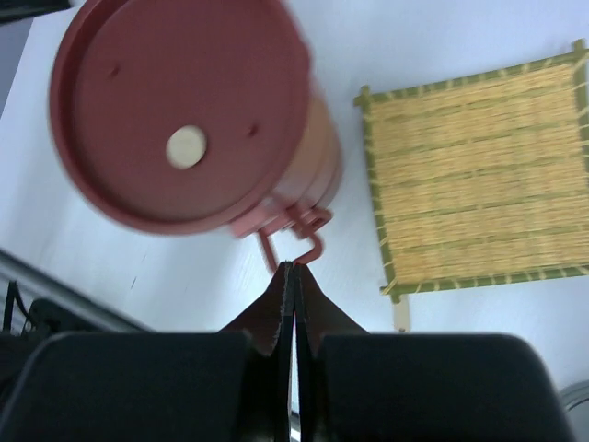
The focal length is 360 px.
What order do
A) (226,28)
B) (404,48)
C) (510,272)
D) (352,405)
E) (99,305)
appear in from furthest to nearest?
(99,305) > (404,48) > (510,272) > (226,28) > (352,405)

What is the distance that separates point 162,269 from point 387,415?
44.9 centimetres

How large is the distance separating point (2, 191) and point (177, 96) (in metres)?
0.46

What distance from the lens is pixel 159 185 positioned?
0.630 ft

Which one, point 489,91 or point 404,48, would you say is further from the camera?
point 404,48

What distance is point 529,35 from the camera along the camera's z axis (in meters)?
0.36

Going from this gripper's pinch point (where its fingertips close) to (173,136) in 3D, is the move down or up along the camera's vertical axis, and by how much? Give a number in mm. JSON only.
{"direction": "up", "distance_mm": 66}

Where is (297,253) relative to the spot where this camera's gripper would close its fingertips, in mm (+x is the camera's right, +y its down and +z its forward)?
(1, 13, 257)

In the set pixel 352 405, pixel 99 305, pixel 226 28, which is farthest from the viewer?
pixel 99 305

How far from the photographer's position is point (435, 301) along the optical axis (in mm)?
375

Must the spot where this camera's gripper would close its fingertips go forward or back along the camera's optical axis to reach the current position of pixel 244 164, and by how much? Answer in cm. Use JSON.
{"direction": "forward", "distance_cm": 3.3}

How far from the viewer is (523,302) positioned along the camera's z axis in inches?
14.08

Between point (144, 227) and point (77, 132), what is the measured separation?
7.2 cm

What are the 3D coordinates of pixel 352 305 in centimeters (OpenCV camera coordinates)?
(5.9, 8.8, 39.4)

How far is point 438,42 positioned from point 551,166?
0.17 metres

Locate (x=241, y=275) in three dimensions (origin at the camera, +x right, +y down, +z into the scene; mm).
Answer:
(-66, 59, 420)

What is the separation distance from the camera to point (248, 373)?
0.04m

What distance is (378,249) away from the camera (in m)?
0.39

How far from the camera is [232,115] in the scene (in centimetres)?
18.5

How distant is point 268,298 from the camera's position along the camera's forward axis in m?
0.10

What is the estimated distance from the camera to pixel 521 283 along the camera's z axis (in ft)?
1.17

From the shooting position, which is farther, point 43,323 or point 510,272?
point 43,323

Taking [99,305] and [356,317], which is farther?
[99,305]

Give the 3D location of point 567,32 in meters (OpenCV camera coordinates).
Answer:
(0.265, -0.189, 0.352)

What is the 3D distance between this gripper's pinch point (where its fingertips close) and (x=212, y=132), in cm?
8.8

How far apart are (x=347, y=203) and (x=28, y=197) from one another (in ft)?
1.41

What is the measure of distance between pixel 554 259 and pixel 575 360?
0.336 feet
